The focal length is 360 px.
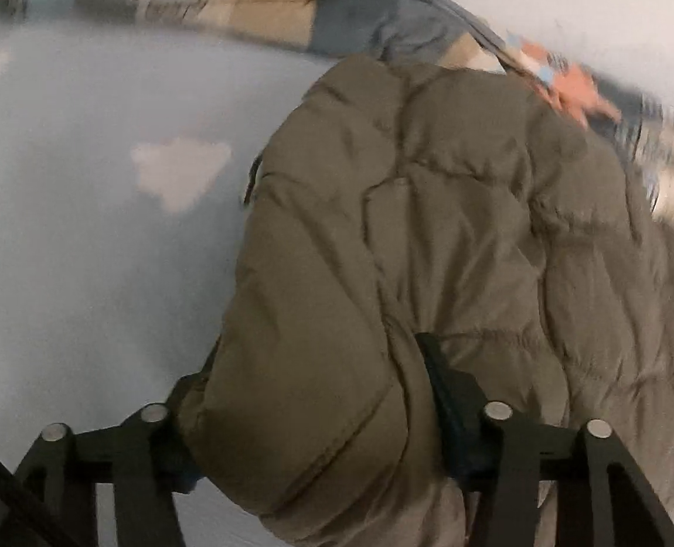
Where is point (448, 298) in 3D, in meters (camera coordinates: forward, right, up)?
(0.132, 0.042, -0.010)

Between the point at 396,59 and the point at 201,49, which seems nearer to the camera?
the point at 201,49

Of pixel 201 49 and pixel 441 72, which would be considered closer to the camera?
pixel 441 72

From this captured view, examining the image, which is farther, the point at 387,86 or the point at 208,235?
the point at 208,235

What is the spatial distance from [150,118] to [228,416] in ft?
0.92

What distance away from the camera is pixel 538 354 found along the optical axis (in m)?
0.12

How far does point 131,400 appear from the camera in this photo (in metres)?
0.14

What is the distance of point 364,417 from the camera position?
8.0 cm

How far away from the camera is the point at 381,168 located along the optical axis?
0.15 meters

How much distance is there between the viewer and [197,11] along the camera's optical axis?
0.35 metres

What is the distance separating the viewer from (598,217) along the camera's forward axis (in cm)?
15.4

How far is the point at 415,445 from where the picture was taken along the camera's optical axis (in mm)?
84

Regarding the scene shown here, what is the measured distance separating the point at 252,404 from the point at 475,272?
97 mm

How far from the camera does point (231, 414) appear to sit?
0.08m

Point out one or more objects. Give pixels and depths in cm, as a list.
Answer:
- olive-brown quilted puffer jacket (445, 266): 13.6 cm

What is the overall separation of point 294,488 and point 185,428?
0.03 meters

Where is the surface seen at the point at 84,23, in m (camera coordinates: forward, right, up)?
(0.332, -0.368, 0.357)

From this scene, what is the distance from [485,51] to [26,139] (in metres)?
0.53
